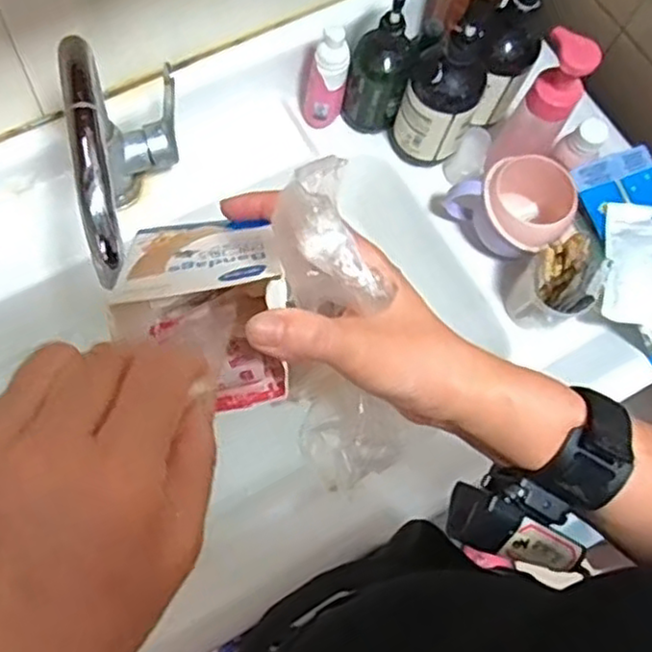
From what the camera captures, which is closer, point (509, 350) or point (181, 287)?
point (181, 287)

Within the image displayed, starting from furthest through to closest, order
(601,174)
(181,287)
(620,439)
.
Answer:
(601,174)
(620,439)
(181,287)

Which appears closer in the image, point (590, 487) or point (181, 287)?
point (181, 287)

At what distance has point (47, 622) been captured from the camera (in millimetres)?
197

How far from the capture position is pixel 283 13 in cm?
73.4

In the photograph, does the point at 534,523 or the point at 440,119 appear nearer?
the point at 534,523

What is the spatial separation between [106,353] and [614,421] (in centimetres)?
24.2

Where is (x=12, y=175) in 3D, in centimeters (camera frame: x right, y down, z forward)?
(-31.2, -14.9, 66.6)

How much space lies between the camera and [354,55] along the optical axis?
69.4cm

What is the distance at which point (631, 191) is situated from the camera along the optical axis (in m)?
0.707

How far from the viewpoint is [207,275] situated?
29.9cm

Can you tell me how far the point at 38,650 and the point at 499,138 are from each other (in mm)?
697

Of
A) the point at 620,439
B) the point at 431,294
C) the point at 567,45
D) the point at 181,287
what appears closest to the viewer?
the point at 181,287

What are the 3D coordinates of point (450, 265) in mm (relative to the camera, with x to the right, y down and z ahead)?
(134, -65, 759)

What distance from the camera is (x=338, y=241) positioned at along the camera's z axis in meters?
0.277

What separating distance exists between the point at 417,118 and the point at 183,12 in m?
0.253

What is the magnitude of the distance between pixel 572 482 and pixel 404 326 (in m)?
0.112

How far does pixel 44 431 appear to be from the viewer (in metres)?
0.201

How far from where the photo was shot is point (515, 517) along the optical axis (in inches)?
13.96

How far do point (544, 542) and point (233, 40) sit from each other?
57.5cm

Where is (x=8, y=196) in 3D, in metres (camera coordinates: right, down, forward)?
(-0.317, -0.129, 0.669)

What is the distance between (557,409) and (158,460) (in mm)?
206

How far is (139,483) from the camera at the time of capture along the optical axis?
20.8 centimetres
